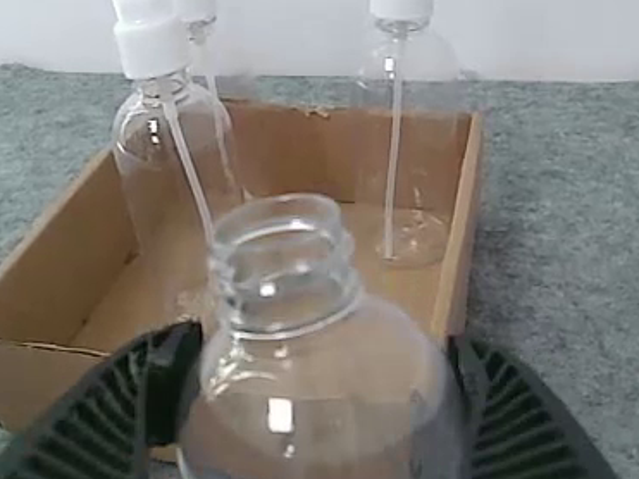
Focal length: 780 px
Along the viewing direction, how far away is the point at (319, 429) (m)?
0.110 metres
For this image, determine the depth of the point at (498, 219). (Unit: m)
0.331 metres
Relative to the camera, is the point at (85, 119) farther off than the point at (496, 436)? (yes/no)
yes
